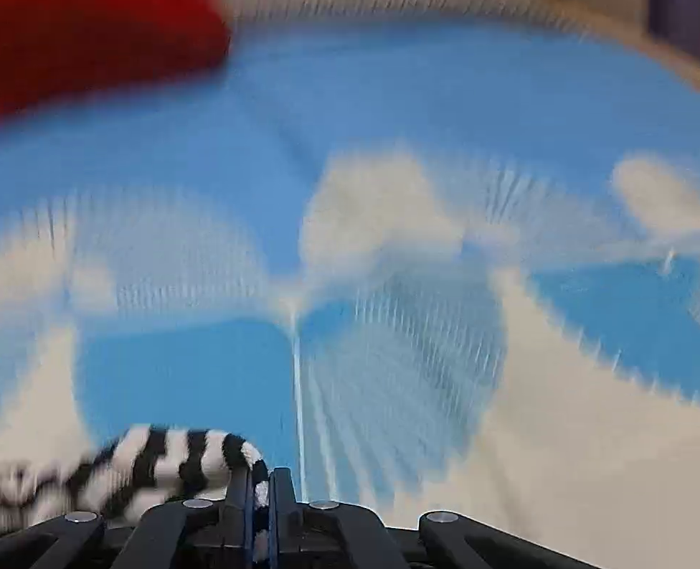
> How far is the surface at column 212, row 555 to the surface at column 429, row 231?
12.4 in
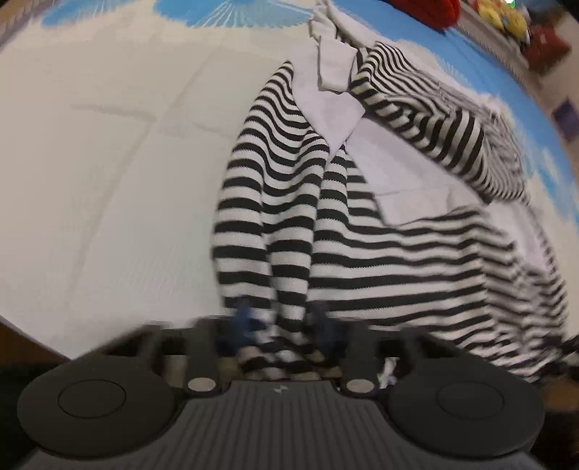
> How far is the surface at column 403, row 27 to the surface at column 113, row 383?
31.1 in
